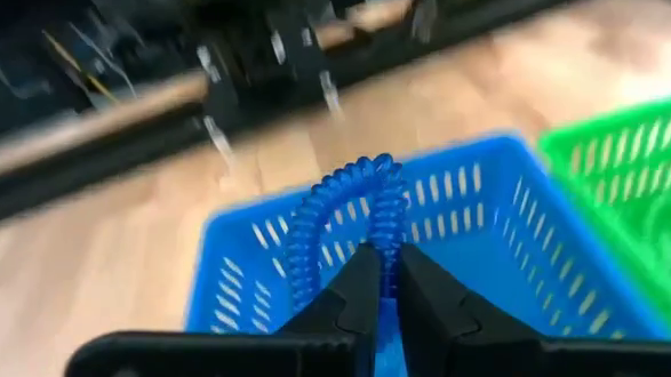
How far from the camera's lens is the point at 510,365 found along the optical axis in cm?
4.1

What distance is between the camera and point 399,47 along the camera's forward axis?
332 millimetres

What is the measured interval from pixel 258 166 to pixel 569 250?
0.233 meters

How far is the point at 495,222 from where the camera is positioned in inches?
7.40

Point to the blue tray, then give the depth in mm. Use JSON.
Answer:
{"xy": [462, 216], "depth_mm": 189}

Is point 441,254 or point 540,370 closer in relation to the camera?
point 540,370

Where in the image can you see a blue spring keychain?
(350, 207)

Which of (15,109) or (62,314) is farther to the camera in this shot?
(15,109)

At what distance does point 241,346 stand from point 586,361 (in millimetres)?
33

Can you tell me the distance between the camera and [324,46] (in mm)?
356

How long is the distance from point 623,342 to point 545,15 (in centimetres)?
39.0

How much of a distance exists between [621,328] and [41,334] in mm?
315

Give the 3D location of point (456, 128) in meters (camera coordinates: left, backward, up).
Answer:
(-0.088, -0.266, 0.044)

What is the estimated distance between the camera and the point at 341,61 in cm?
33.7

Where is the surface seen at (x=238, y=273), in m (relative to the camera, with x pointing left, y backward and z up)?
(0.047, -0.182, -0.042)

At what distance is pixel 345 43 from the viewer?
349 millimetres

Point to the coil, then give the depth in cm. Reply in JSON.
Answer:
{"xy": [388, 221], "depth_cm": 10.6}

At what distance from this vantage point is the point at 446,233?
0.195 m

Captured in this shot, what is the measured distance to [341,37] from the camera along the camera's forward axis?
35.8 centimetres

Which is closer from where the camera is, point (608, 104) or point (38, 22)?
point (38, 22)
